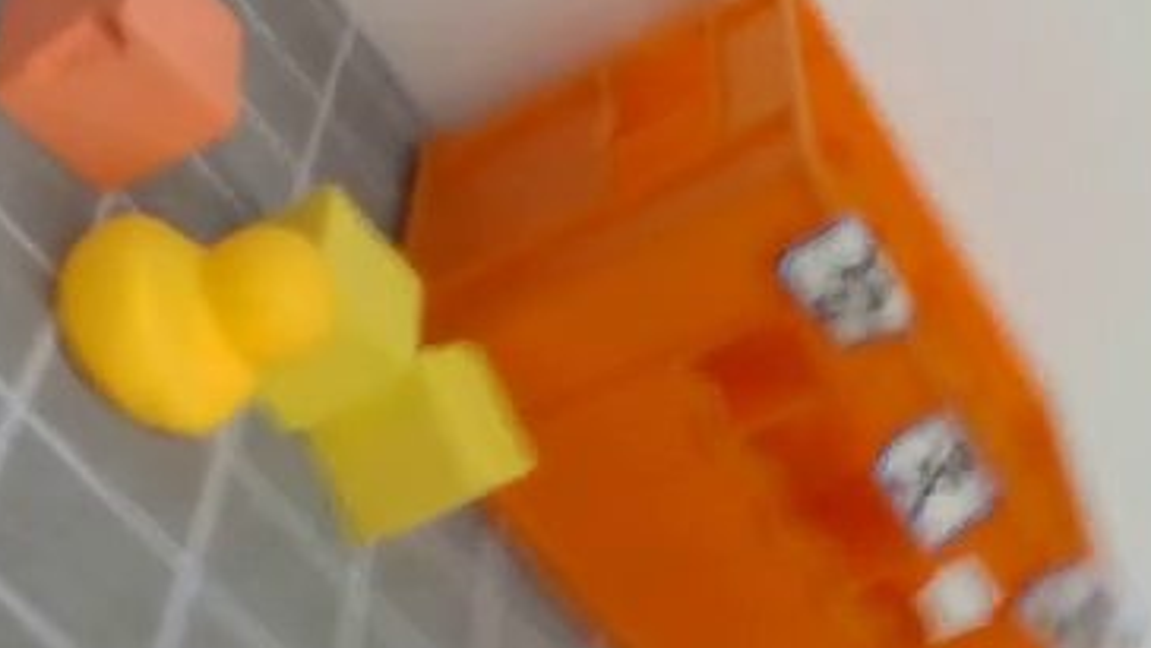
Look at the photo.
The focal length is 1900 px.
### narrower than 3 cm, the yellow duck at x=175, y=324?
no

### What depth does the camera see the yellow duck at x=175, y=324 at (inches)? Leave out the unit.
15.3

